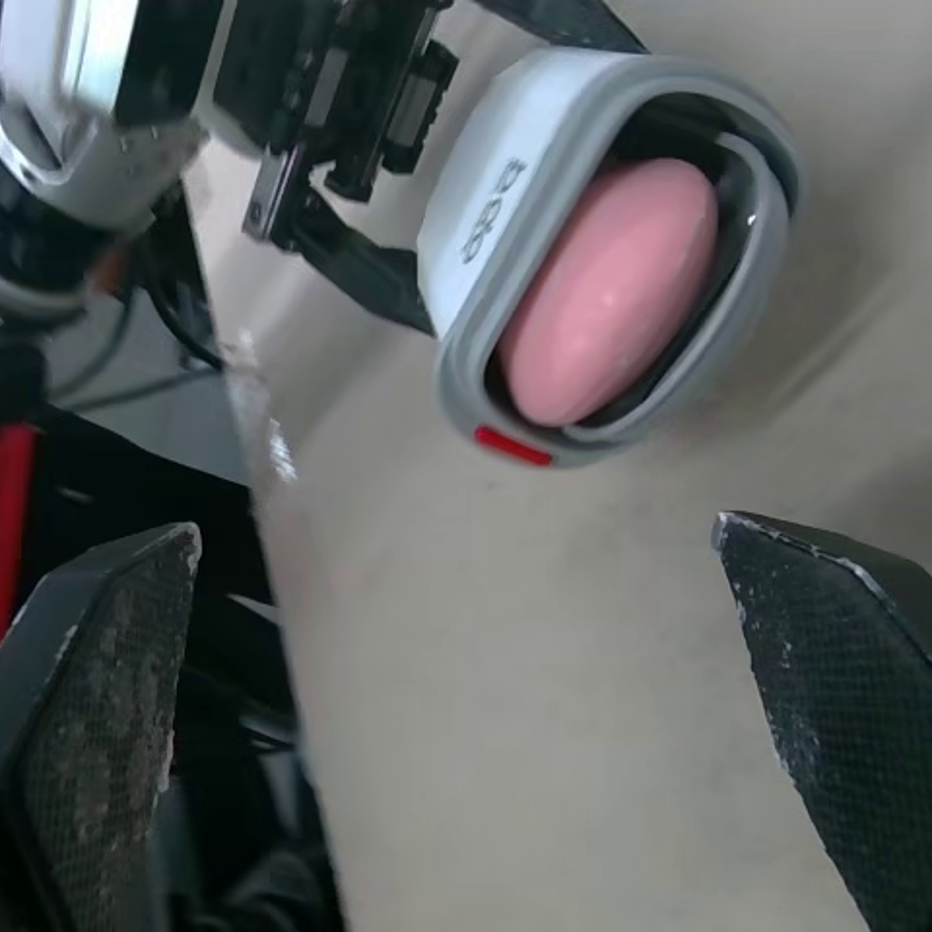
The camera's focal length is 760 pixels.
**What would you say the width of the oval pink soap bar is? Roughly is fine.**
I'd estimate 24 millimeters.

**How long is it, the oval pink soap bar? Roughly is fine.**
around 48 millimeters

